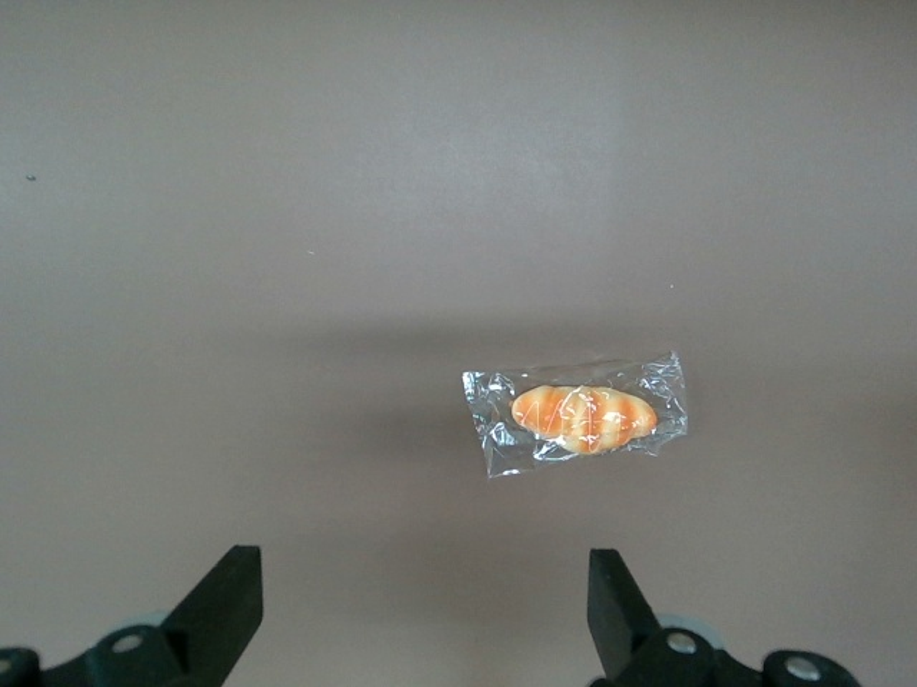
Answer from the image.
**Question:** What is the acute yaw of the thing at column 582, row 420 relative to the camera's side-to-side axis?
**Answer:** roughly 2 degrees

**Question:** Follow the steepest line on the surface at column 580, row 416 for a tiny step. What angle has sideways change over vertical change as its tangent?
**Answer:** roughly 81 degrees

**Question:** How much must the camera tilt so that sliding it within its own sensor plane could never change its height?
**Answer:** roughly 11 degrees

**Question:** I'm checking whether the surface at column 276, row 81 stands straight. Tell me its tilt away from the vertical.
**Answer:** roughly 90 degrees

